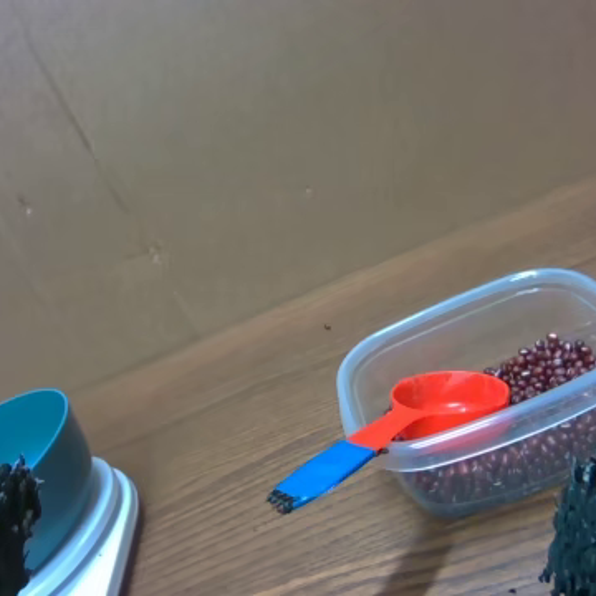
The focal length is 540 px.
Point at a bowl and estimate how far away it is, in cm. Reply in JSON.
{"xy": [469, 469], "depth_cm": 25.8}
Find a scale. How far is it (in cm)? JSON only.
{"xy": [83, 570], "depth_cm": 34.3}
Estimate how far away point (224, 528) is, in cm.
36.0
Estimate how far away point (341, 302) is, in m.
0.577
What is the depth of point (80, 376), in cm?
67.0
